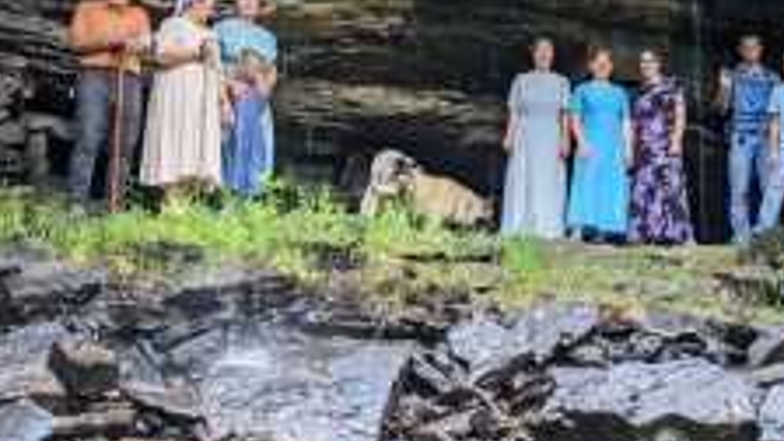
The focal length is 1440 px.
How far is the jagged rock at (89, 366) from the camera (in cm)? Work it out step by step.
Endpoints: (49, 365), (121, 365)
Physical size ≈ 31.5 cm
Size in pixels = 121 - 49 = 72 px
Depth = focal length × physical size / size in pixels = 1440 × 31.5 / 72 = 630.0 cm
